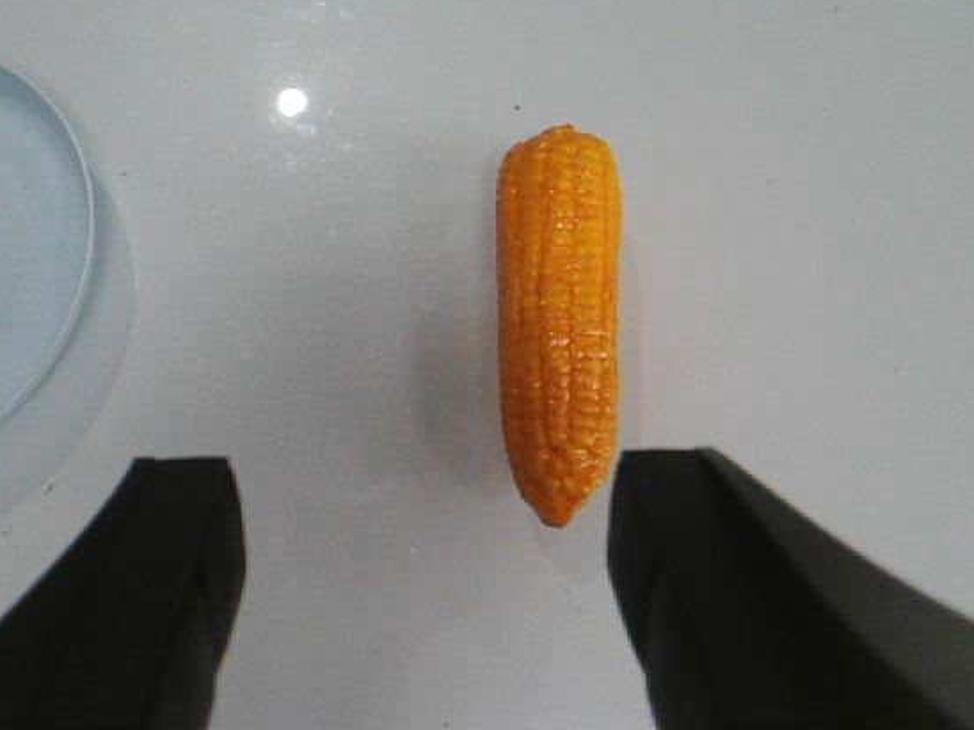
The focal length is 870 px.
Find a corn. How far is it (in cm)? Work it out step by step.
Location: (558, 183)
Edge pixels: (559, 126), (559, 524)
Size in the image = 524 − 126 = 398 px
Actual size ≈ 13.5 cm
Depth = focal length × actual size / size in the image = 870 × 13.5 / 398 = 29.5 cm
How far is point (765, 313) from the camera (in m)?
0.322
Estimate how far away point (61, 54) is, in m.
0.382
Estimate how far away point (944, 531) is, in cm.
29.4
